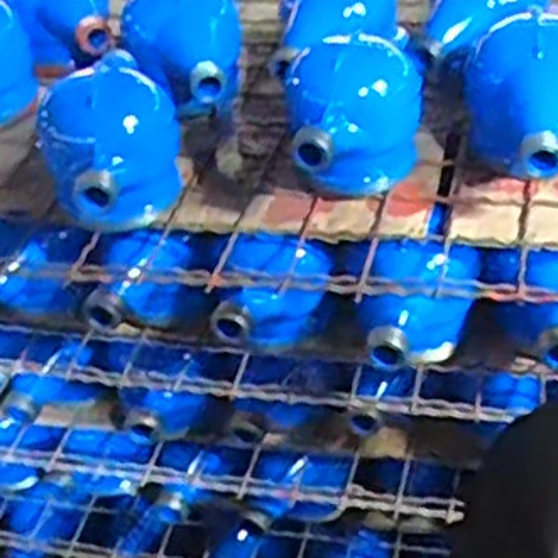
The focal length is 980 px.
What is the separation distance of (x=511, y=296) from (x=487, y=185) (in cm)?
11.2

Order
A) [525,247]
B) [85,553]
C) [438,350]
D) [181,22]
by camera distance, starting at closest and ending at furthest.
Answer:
[525,247] < [438,350] < [181,22] < [85,553]

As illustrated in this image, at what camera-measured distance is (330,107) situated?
0.578 m

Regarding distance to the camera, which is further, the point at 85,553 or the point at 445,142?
the point at 85,553

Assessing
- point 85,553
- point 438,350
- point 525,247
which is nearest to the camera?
point 525,247

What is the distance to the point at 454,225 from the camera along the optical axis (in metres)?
0.585

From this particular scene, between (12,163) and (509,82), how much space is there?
0.344 m

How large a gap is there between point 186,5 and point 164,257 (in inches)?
7.45

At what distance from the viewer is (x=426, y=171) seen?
0.635 meters

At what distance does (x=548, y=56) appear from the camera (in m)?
0.565

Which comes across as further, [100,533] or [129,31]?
[100,533]

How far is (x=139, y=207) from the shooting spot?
2.021 ft

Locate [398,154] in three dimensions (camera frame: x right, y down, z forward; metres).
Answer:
(0.075, -0.078, 0.610)

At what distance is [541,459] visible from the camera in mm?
423

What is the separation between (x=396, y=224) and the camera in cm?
58.6

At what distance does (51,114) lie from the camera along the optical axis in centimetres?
59.1

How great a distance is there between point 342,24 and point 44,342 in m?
0.303

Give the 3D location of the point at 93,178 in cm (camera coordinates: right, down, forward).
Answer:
(-10.3, -5.6, 54.2)

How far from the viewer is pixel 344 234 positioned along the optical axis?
0.588 meters

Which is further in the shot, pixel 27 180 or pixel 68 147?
pixel 27 180

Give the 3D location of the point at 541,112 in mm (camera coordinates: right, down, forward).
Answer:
(154, -98, 569)

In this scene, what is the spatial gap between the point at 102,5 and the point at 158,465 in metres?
0.359

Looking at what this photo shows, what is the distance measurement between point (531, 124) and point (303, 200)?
149 mm
